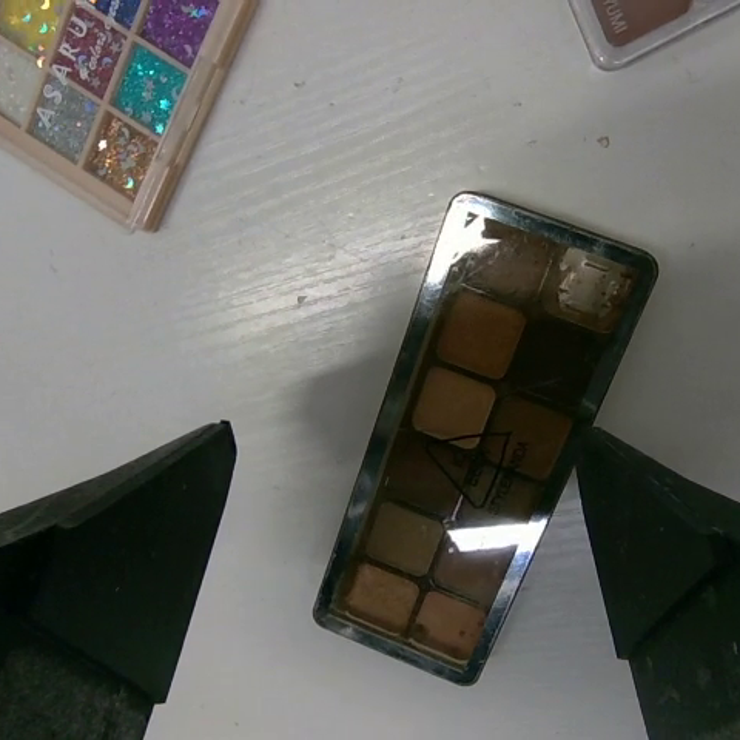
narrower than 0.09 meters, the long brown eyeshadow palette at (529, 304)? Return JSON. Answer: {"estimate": true}
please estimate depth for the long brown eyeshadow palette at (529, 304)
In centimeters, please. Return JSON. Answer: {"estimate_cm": 15.1}
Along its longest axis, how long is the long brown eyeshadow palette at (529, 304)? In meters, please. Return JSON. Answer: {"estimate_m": 0.129}
